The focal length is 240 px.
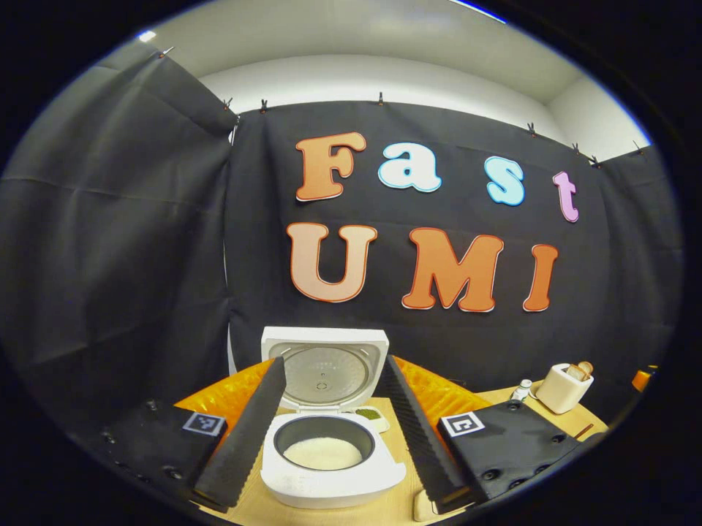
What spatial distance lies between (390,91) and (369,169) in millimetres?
478

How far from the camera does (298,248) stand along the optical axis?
0.788 m

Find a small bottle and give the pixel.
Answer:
(522,389)

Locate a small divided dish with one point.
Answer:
[371,416]

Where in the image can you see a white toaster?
(563, 387)

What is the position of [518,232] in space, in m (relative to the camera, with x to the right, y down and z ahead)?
(0.609, -0.124, 0.680)

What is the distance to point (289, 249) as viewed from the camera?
0.836 meters

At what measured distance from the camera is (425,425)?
0.063 meters

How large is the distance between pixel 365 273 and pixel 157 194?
2.378 ft

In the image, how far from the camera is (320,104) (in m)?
0.760

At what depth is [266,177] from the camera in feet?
2.680

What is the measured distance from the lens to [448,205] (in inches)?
28.40

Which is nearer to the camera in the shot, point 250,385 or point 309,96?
point 250,385

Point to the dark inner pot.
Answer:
(324, 438)

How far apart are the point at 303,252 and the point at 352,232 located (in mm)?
182

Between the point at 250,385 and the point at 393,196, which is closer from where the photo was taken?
the point at 250,385

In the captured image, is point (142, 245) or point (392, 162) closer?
point (142, 245)

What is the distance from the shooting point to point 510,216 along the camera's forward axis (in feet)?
2.246

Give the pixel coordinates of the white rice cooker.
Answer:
(333,475)

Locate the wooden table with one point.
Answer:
(388, 504)

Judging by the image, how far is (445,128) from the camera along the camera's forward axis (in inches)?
27.83

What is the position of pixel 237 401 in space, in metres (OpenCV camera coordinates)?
(-0.046, 0.066, 0.073)

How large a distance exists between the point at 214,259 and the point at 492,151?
3.915 ft
